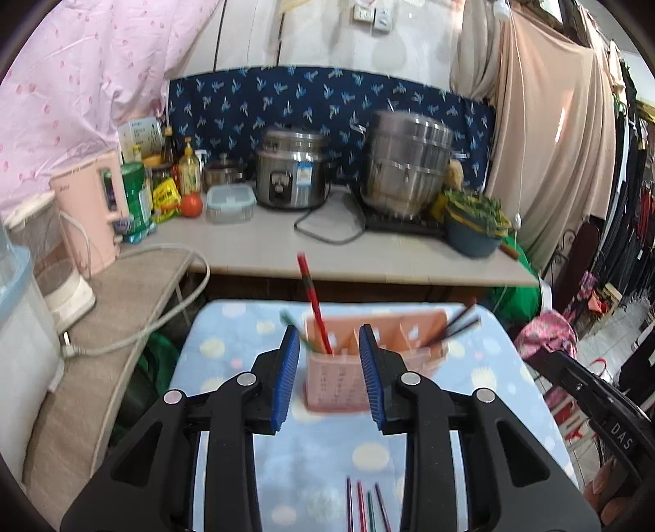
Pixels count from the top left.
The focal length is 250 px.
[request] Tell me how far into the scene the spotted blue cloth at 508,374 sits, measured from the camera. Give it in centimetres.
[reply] 37 centimetres
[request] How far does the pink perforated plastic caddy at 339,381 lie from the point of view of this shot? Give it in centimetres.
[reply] 27 centimetres
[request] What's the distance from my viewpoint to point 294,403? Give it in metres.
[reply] 0.33 metres
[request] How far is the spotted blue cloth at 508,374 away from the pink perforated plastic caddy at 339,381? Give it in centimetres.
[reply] 37 centimetres
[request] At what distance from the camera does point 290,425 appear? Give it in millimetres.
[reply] 296 millimetres
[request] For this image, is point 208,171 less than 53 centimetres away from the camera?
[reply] no
